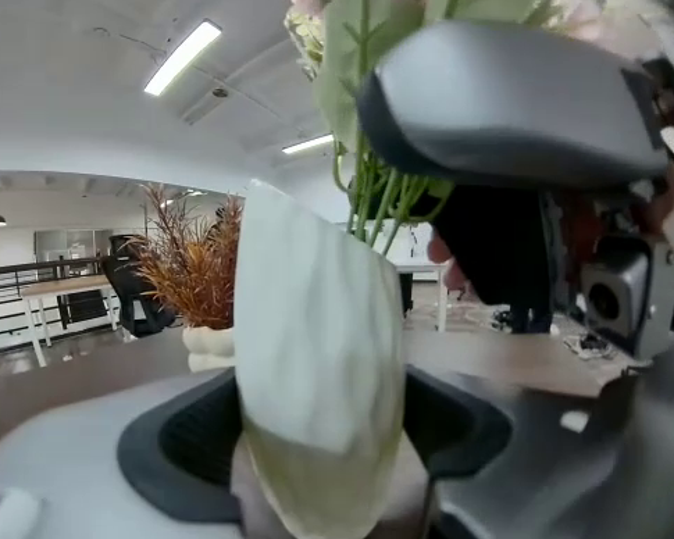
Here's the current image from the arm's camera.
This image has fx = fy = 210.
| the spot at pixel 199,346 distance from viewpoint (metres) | 0.241 |
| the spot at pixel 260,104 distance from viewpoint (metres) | 2.305 |
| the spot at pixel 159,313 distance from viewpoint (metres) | 1.279 |
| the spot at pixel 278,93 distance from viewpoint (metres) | 2.588 |
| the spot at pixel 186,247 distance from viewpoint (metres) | 0.216 |
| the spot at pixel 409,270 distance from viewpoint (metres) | 1.679 |
